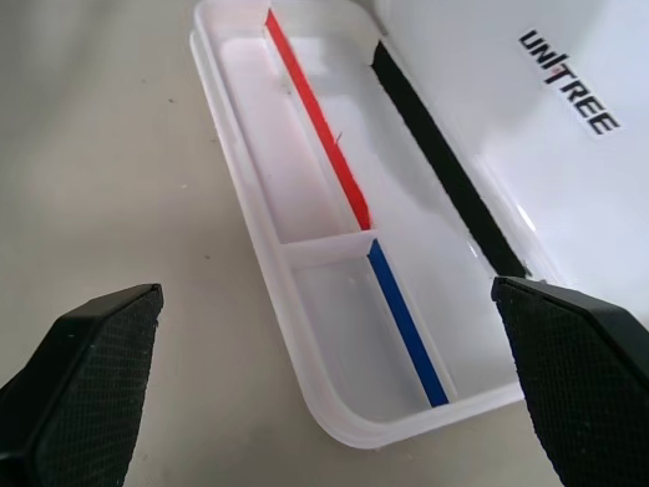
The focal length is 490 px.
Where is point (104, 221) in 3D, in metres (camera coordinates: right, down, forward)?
(-0.074, -0.008, 0.160)

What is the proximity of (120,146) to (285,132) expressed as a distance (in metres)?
0.064

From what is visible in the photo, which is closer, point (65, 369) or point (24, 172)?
point (65, 369)

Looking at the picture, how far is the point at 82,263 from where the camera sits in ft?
0.492

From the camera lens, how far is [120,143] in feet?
0.586

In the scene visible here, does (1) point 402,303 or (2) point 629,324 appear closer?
(2) point 629,324

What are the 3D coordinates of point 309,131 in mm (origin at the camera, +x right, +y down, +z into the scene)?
(-6, -44, 196)

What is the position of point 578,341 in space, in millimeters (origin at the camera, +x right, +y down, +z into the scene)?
(38, 15, 77)

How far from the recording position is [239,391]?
0.457 feet

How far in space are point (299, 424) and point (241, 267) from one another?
5.4 centimetres

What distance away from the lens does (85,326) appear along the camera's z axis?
7.1cm

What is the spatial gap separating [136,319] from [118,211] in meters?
0.089

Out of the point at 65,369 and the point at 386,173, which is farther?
the point at 386,173

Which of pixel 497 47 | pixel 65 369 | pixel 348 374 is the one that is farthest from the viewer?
pixel 497 47

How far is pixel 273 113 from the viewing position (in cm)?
20.1

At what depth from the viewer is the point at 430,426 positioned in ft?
0.440

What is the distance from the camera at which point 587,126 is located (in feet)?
0.547

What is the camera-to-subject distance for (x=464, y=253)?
0.596 feet

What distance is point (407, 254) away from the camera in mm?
176

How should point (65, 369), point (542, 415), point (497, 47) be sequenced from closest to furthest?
point (65, 369) → point (542, 415) → point (497, 47)

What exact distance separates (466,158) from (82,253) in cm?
13.9

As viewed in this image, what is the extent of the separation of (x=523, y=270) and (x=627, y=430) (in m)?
0.103

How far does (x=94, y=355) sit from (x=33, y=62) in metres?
0.173
